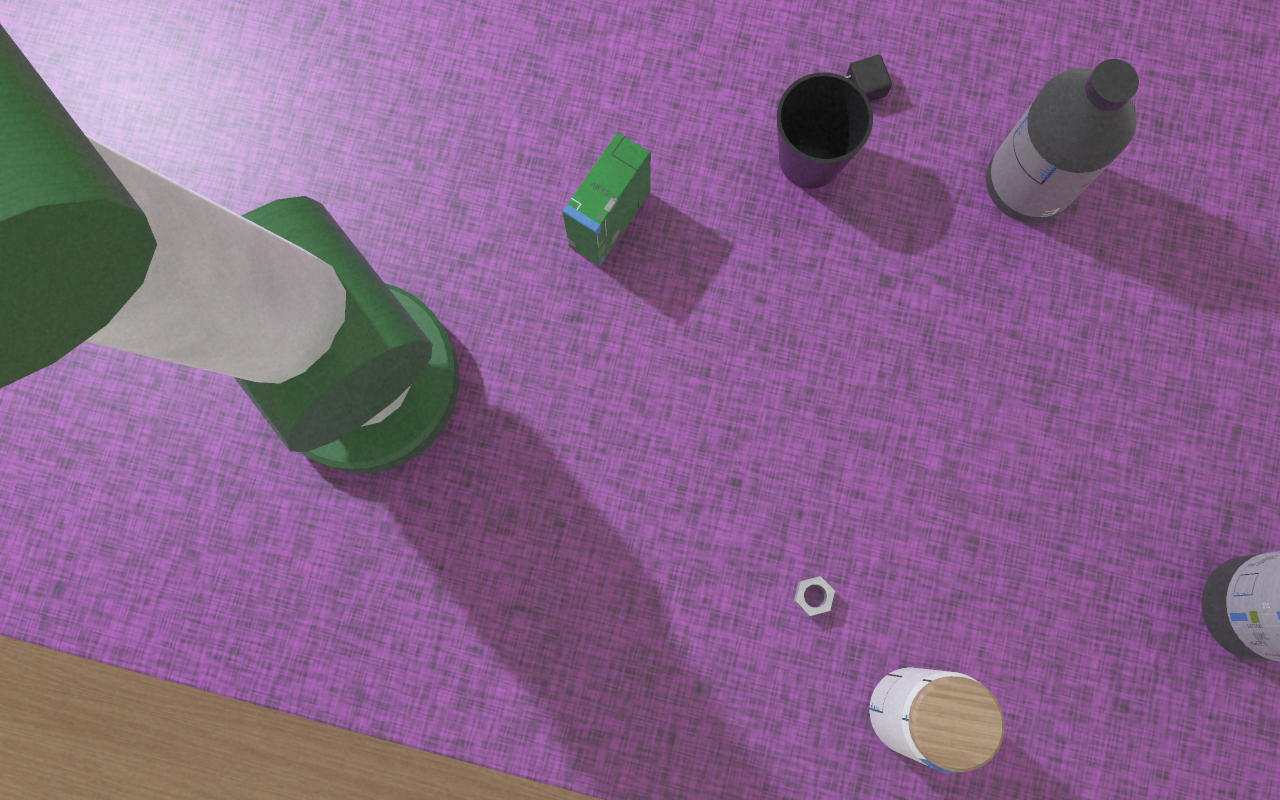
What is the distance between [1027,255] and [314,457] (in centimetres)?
56.1

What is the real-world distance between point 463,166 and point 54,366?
0.35 meters

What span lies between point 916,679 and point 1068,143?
0.37 metres

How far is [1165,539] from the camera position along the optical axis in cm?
92.3

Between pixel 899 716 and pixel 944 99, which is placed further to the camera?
pixel 944 99

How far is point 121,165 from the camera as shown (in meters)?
0.50

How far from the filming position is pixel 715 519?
36.48 inches

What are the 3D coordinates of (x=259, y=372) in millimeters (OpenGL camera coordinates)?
(-209, 15, -683)

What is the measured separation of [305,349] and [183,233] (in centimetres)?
16.1

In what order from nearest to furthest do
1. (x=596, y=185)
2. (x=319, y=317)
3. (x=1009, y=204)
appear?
(x=319, y=317), (x=596, y=185), (x=1009, y=204)

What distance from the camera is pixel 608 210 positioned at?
0.89 meters

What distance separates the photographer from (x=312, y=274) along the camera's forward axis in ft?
2.25

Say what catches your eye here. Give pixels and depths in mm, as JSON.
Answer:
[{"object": "cup", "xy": [821, 127], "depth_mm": 971}, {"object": "jar", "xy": [937, 718], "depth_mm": 763}]

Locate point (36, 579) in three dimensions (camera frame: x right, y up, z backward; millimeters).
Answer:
(-446, -133, -919)

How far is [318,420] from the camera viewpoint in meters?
0.75

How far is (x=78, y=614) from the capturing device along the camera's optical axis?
3.001ft

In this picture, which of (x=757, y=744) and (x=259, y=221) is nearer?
(x=259, y=221)

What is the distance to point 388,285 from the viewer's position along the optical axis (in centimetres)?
92.7
